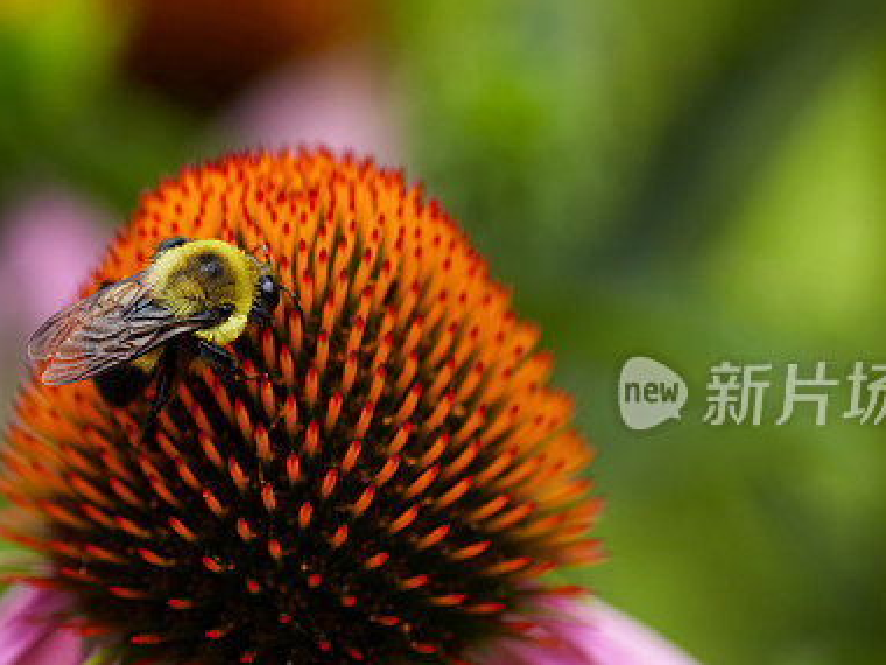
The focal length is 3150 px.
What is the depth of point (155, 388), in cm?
18.0
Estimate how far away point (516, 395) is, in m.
0.184
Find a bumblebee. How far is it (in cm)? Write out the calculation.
Position in the image: (159, 323)
Edges: (40, 374), (273, 271)
Size in pixels = sqrt((273 - 40)**2 + (374 - 271)**2) = 255 px
Real size ~ 1.4 cm
Distance from the camera = focal length * real size / size in pixels = 3150 * 1.4 / 255 = 17.3 cm
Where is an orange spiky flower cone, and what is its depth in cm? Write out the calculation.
Position in the image: (313, 446)
Edges: (57, 586), (532, 325)
Size in pixels = sqrt((532 - 57)**2 + (586 - 325)**2) = 542 px
Real size ~ 3.1 cm
Distance from the camera = focal length * real size / size in pixels = 3150 * 3.1 / 542 = 18.0 cm
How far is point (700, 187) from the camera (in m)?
0.266
